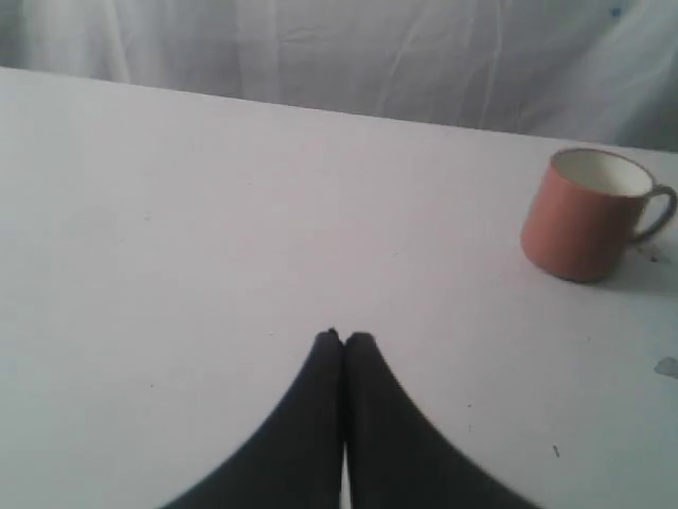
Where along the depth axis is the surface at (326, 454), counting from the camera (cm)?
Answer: 7.1 centimeters
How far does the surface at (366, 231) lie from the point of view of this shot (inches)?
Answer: 19.4 inches
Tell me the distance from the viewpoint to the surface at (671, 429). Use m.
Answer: 0.330 meters
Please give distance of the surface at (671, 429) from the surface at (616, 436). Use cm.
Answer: 3.9 centimeters
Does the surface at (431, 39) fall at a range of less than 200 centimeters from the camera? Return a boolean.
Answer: true
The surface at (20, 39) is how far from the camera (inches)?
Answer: 32.9 inches
